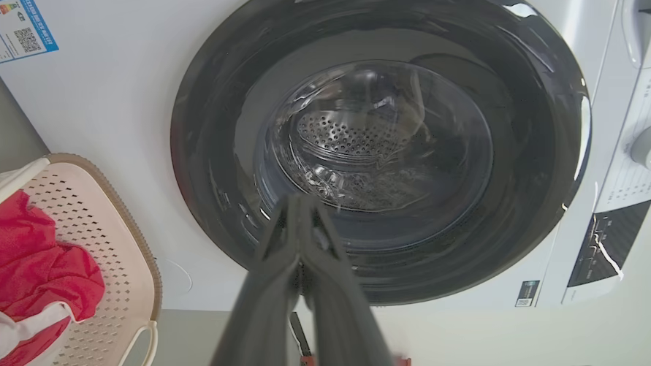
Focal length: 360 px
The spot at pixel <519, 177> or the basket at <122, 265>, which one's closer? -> The spot at pixel <519, 177>.
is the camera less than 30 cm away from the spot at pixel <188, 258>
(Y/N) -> N.
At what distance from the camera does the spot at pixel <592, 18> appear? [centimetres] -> ~38 cm.
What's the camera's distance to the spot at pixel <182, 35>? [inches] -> ~17 in.
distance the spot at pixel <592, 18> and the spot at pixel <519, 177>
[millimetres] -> ~188 mm.
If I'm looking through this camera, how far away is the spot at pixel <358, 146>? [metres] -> ~0.52 m.
